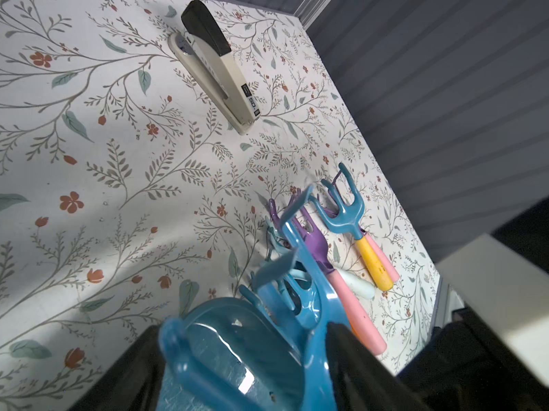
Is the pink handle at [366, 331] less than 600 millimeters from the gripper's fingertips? Yes.
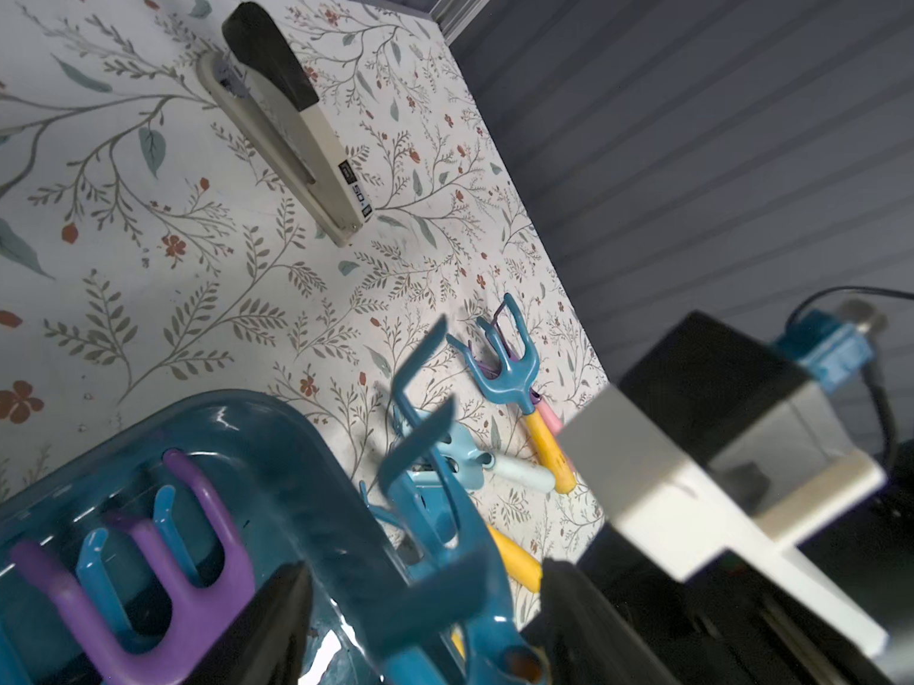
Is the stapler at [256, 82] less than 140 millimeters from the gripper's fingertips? No.
